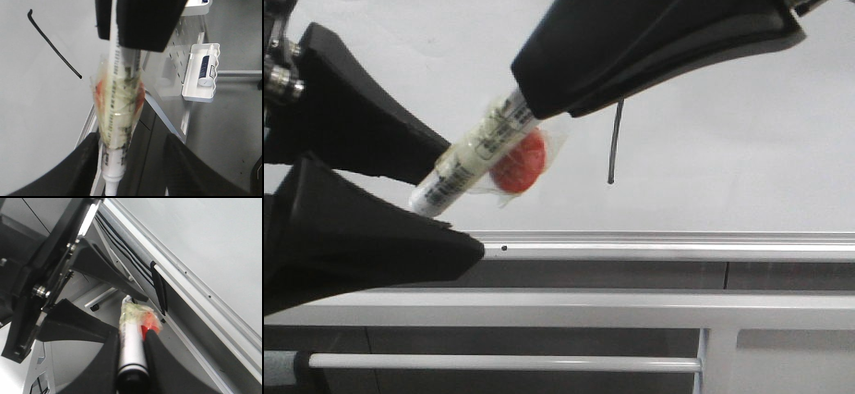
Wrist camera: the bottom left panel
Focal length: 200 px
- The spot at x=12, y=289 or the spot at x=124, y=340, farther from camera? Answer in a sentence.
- I think the spot at x=12, y=289.
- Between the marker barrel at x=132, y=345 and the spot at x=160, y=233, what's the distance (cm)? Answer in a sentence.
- I get 23.6 cm.
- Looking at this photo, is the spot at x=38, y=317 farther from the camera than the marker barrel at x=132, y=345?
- yes
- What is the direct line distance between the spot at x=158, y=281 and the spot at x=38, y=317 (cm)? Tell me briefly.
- roughly 36.1 cm
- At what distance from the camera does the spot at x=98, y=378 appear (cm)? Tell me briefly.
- Maybe 6.9 cm.
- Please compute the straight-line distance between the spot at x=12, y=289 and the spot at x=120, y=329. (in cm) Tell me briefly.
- About 8.1 cm apart.
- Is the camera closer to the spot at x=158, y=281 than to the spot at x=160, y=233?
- no
